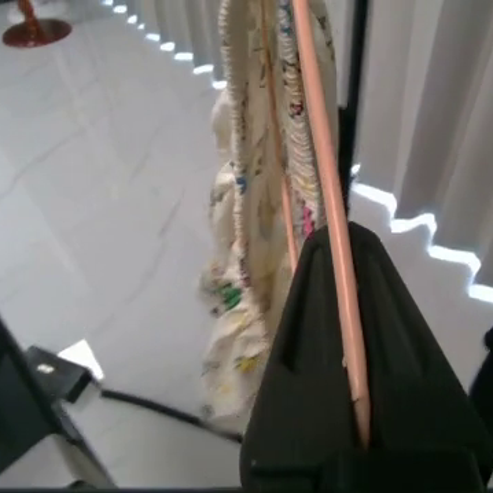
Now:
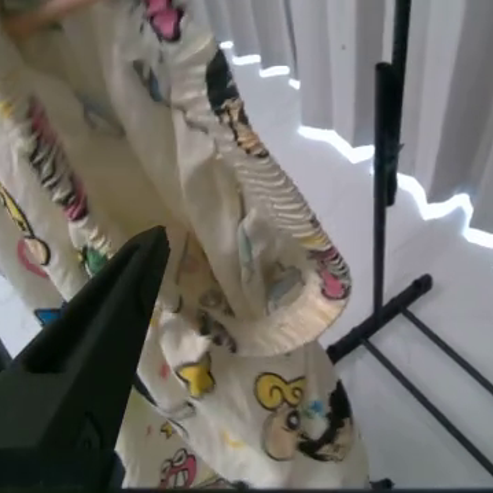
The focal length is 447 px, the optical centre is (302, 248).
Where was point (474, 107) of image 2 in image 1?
[438, 136]
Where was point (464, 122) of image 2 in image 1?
[430, 149]
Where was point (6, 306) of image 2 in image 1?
out of view
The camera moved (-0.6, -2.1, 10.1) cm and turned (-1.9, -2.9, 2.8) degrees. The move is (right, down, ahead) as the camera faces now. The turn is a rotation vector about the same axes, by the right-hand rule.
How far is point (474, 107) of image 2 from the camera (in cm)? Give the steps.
Match in image 1: (438, 136)
Lens distortion: small
Corrected for the turn = (438, 136) rotated by (1.9, 2.9, -2.8) degrees = (458, 111)
Parallax in x = 458 - 474 = -16 px
Pixels from centre = 458 - 302 = 156 px
Depth = (focal length * move right - pixels from centre * move ahead) / parallax = (447 * (-0.6) - 156 * 10.1) / (-16) = (-268.2 - 1575.6) / (-16) = -1843.8 / (-16) = 115.2 cm
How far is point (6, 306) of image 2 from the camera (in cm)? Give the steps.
Match in image 1: out of view, so can't triangulate
Depth: about 133.2 cm
